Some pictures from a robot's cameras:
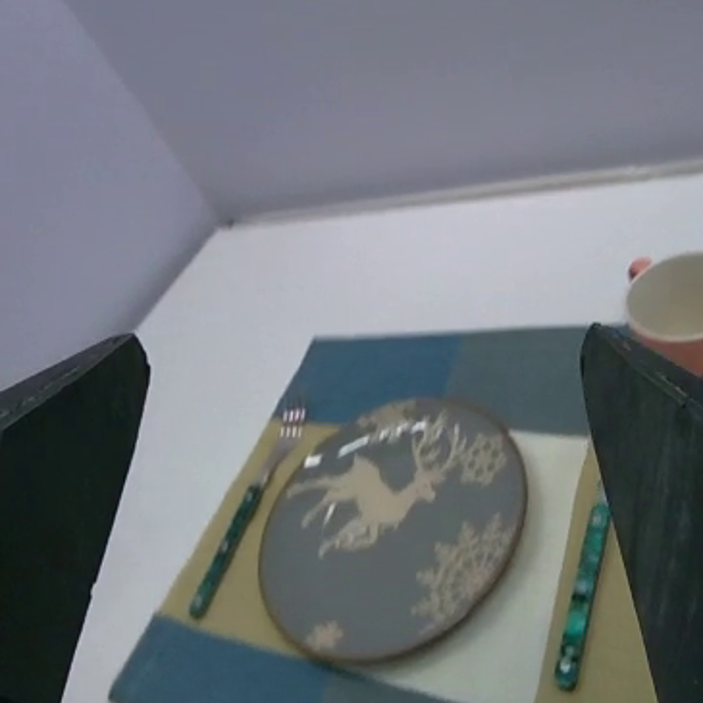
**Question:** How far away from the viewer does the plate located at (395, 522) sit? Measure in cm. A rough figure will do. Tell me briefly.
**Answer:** I'd estimate 56 cm.

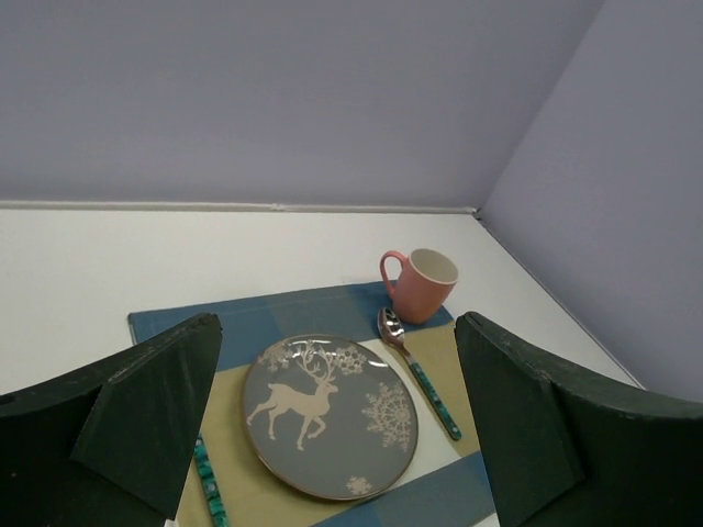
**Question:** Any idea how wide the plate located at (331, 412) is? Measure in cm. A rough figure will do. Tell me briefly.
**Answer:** Looks like 21 cm.

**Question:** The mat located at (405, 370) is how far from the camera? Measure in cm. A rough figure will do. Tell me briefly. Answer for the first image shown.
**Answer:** It's roughly 70 cm from the lens.

